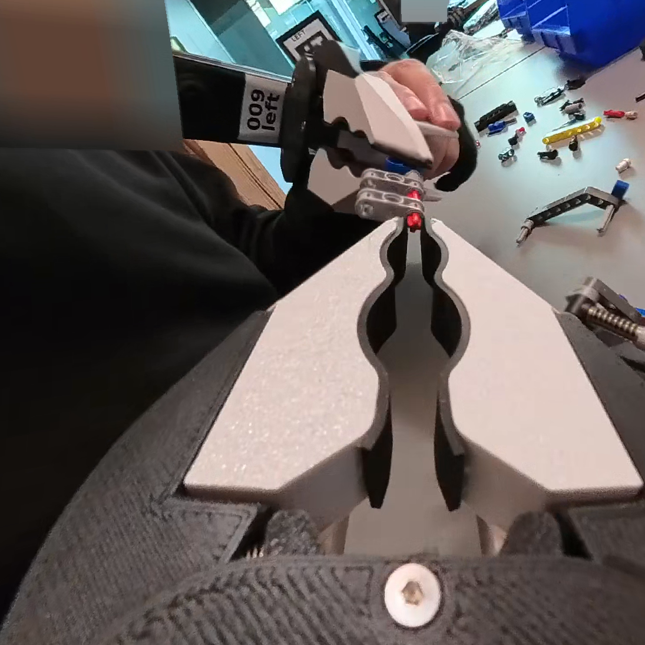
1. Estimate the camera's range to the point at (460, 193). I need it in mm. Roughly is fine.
By my estimate, the point at (460, 193) is 446 mm from the camera.
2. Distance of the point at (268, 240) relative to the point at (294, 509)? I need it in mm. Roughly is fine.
Going straight from the point at (294, 509) to the point at (268, 240) covers 355 mm.
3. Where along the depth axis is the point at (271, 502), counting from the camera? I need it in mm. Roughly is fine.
From the viewpoint of this photo, the point at (271, 502) is 68 mm away.
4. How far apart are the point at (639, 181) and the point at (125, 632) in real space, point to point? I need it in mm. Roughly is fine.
distance from the point at (639, 181) to the point at (125, 632) is roughly 332 mm
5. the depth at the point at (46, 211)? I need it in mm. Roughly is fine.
The point at (46, 211) is at a depth of 274 mm.
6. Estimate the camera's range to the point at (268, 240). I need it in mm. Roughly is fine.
In camera coordinates, the point at (268, 240) has a depth of 409 mm.
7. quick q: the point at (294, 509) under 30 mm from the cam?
nope
